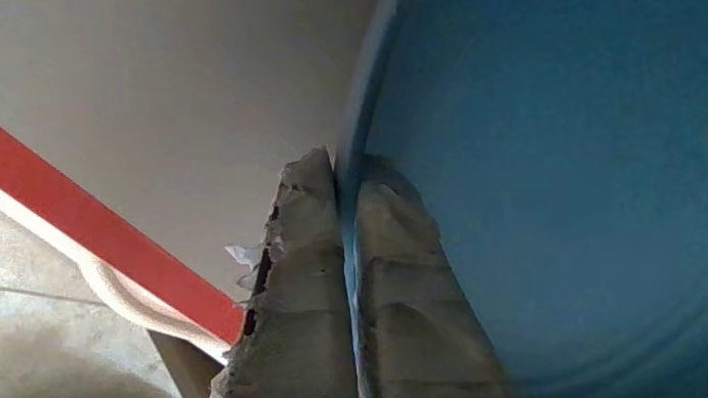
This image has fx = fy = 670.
1. How far is the light-blue dish located at <654, 127> from me, looking through this camera? Roughly is fine. Answer in a sentence.
Its depth is about 0.21 metres.
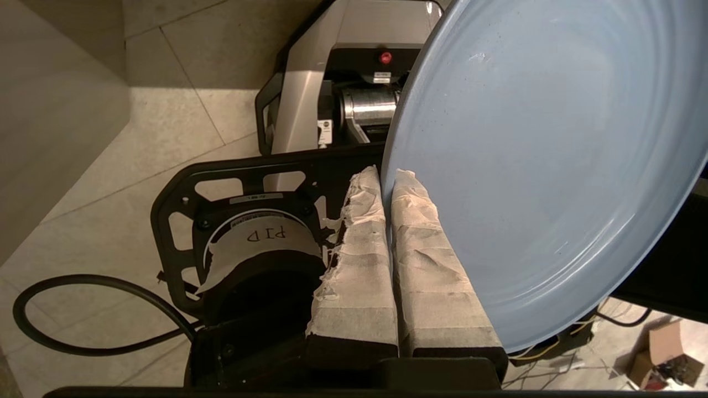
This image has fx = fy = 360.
2. How far is point <92, 337> from me, looking through this camera? Roughly is fine. Answer in a sentence.
Its depth is about 1.16 metres.
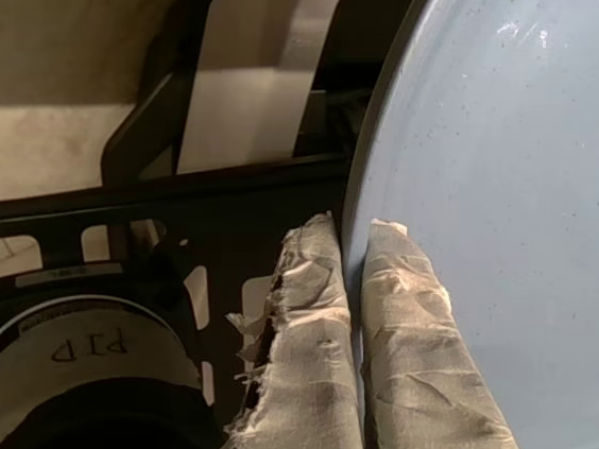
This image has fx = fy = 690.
3. How far is point <78, 317> from me, looking through this camera? Roughly is fine. Answer in a sentence.
Its depth is about 0.25 metres.
